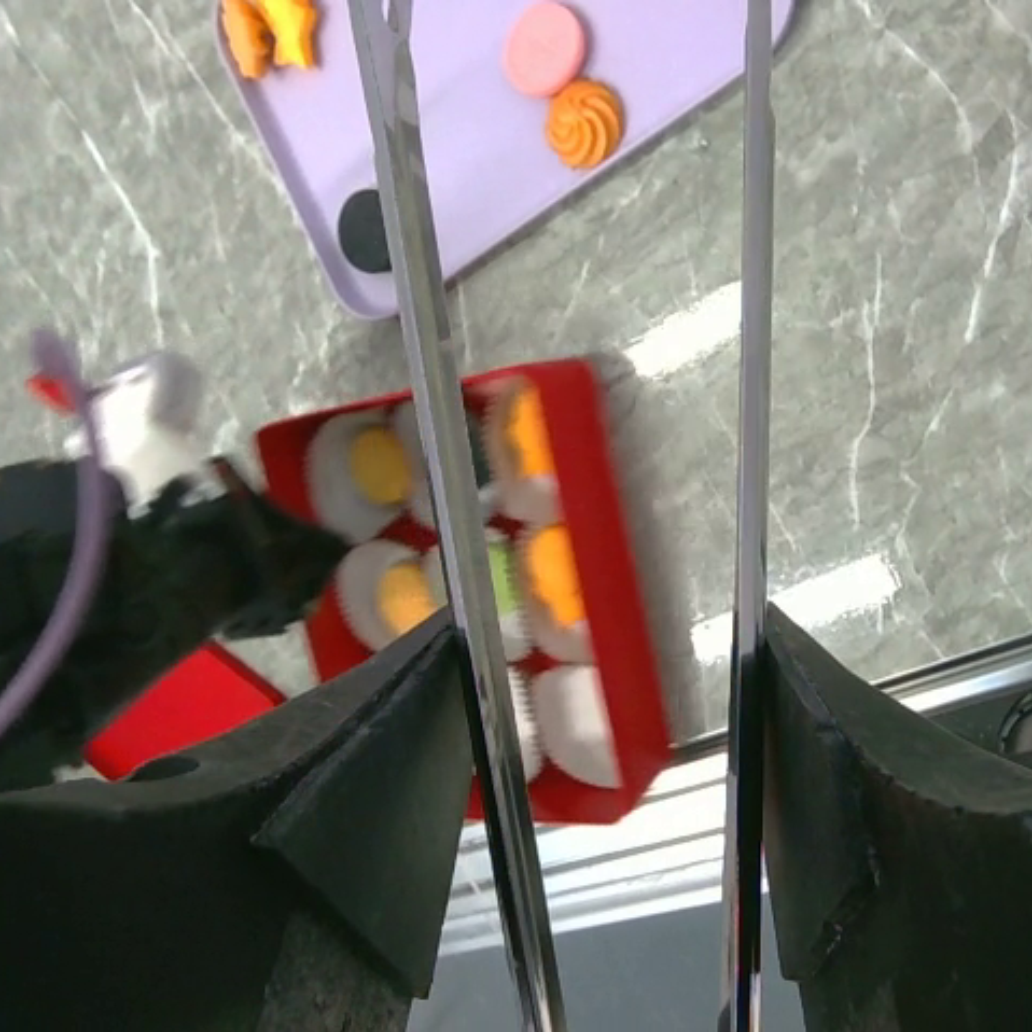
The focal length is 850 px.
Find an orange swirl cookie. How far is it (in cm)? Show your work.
Position in the image: (587, 108)
Edges: (583, 80), (583, 166)
Span in pixels = 166 - 80 = 86 px
Real span ≈ 4.0 cm
Depth = focal length * real span / span in pixels = 850 * 4.0 / 86 = 39.5 cm
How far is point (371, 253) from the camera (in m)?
0.485
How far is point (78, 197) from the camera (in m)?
0.593
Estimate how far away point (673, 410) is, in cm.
45.0
